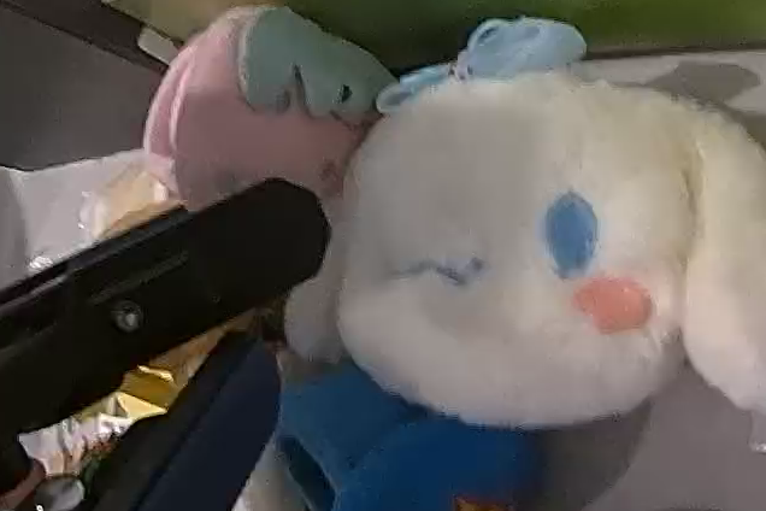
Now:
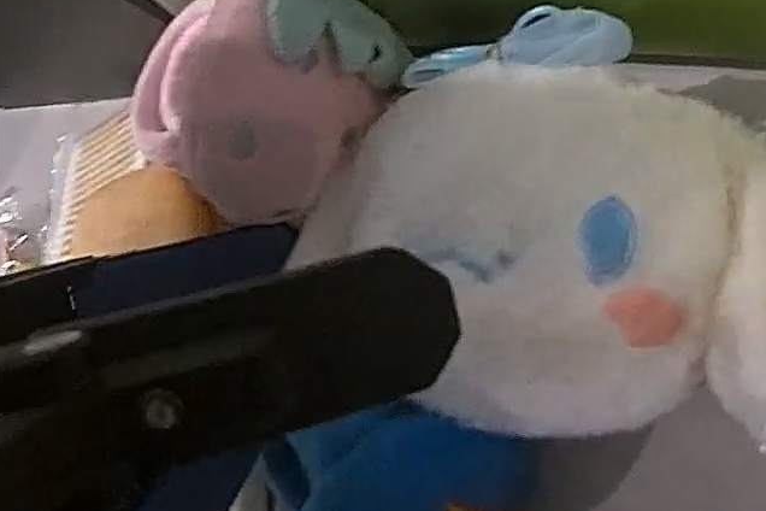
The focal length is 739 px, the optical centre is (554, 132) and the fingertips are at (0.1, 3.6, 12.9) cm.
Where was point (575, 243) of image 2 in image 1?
[540, 241]
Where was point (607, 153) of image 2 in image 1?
[561, 152]
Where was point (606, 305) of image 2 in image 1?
[576, 297]
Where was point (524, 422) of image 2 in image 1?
[519, 414]
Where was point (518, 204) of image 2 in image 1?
[484, 211]
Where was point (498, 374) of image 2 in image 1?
[486, 371]
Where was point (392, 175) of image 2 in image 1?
[370, 199]
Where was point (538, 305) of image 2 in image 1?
[513, 304]
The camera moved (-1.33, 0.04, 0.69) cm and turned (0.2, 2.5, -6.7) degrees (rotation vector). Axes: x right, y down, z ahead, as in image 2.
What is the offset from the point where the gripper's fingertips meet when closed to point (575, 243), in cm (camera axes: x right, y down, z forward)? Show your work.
Match in image 1: (540, 241)
Lens distortion: small
Corrected for the turn = (540, 241) rotated by (-0.2, -2.5, 6.7) degrees = (495, 240)
Parallax in x = 495 − 575 = -80 px
Pixels from centre = 495 − 554 = -59 px
Depth = (focal length × move right − pixels from centre × move ahead) / parallax = (739 × (-1.33) − (-59) × 0.69) / (-80) = (-982.87 − (-40.71)) / (-80) = -942.16 / (-80) = 11.8 cm
Right of the camera = (x − centre x) × depth / focal length = (575 − 554) × 11.8 / 739 = 0.3 cm
Down from the camera = (y − centre y) × depth / focal length = (243 − 132) × 11.8 / 739 = 1.8 cm
Offset = (right, down, depth) − fingertips = (0.3, 1.8, 11.8) − (0.1, 3.6, 12.9) = (0.2, -1.8, -1.1) cm
Is that point where the fingertips would close? no
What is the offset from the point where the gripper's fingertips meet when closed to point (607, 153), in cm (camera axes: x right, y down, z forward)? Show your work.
Match in image 1: (561, 152)
Lens distortion: small
Corrected for the turn = (561, 152) rotated by (-0.2, -2.5, 6.7) degrees = (526, 153)
Parallax in x = 526 − 607 = -81 px
Pixels from centre = 526 − 554 = -28 px
Depth = (focal length × move right − pixels from centre × move ahead) / parallax = (739 × (-1.33) − (-28) × 0.69) / (-81) = (-982.87 − (-19.32)) / (-81) = -963.55 / (-81) = 11.9 cm
Right of the camera = (x − centre x) × depth / focal length = (607 − 554) × 11.9 / 739 = 0.9 cm
Down from the camera = (y − centre y) × depth / focal length = (153 − 132) × 11.9 / 739 = 0.3 cm
Offset = (right, down, depth) − fingertips = (0.9, 0.3, 11.9) − (0.1, 3.6, 12.9) = (0.8, -3.3, -1.0) cm
Is that point where the fingertips would close? no
